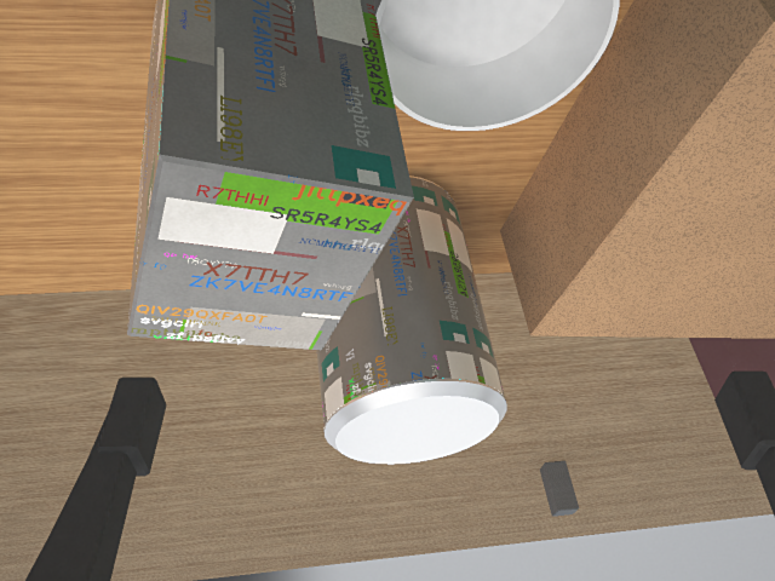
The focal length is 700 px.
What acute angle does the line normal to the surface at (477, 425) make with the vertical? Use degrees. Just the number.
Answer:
0
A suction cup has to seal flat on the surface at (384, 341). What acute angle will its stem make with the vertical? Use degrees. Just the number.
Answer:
90
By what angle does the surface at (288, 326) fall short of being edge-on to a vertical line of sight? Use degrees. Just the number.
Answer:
90
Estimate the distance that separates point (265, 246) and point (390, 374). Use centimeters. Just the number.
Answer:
11.7
